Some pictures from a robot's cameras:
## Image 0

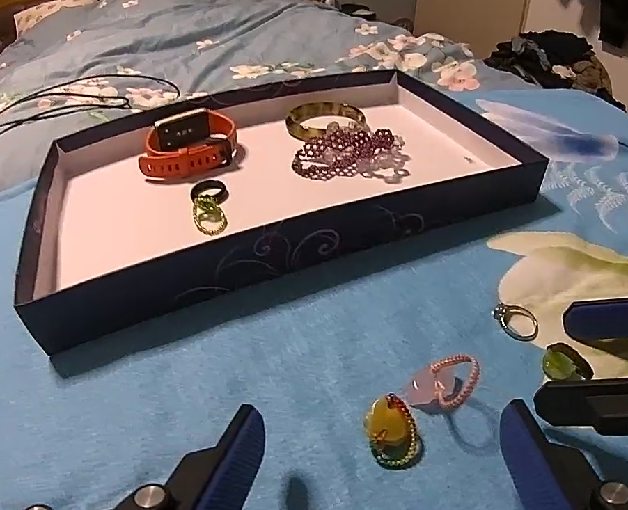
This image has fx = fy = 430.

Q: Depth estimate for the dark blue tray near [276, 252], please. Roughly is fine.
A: about 19 centimeters
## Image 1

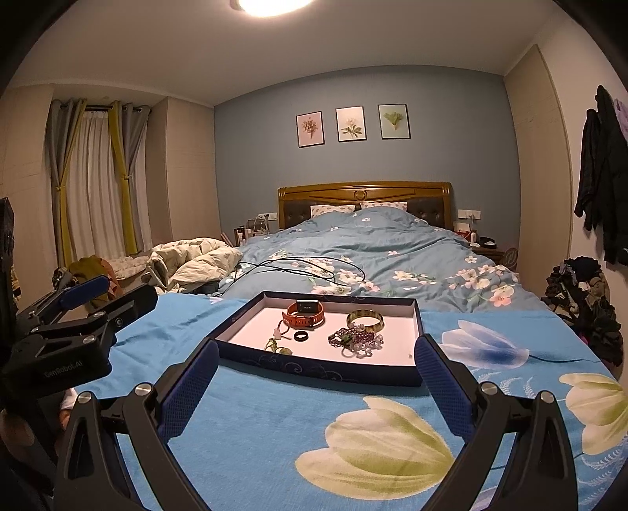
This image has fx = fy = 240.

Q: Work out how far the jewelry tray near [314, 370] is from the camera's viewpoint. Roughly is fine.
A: about 27 centimeters
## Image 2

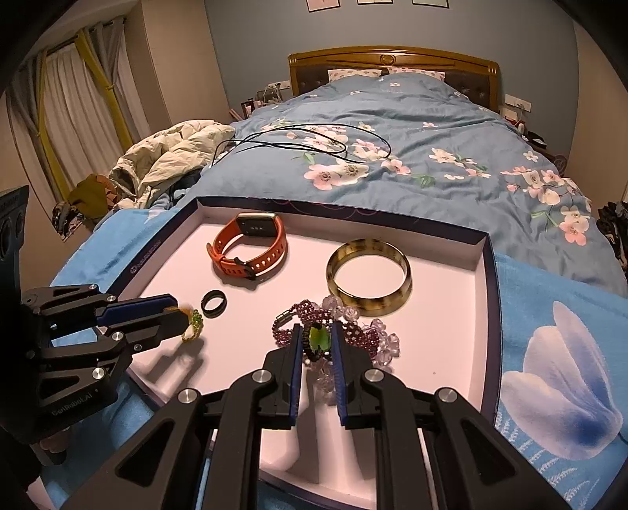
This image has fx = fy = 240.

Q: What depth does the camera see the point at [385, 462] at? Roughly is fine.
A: about 5 centimeters
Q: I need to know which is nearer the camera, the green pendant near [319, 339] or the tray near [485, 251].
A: the green pendant
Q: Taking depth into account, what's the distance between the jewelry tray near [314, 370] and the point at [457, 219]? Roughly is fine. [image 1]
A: about 241 centimeters
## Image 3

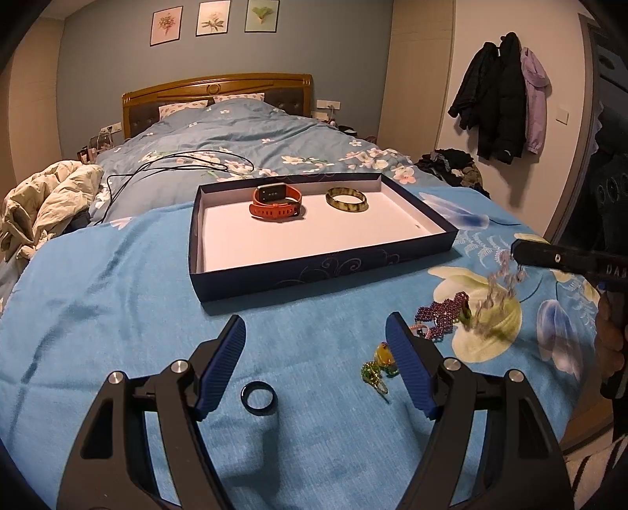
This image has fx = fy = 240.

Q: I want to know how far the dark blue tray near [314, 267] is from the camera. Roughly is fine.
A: about 21 centimeters
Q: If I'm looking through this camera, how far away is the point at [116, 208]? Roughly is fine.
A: about 40 centimeters
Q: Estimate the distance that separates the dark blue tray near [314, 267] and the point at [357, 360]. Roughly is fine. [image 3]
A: about 9 centimeters
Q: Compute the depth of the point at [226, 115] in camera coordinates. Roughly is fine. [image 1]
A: about 255 centimeters
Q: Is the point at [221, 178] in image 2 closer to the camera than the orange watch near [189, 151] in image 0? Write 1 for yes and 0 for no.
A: 0
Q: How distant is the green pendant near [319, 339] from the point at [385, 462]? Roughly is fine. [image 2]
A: about 8 centimeters
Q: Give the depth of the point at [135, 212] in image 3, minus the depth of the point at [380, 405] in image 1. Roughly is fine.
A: 17 centimeters
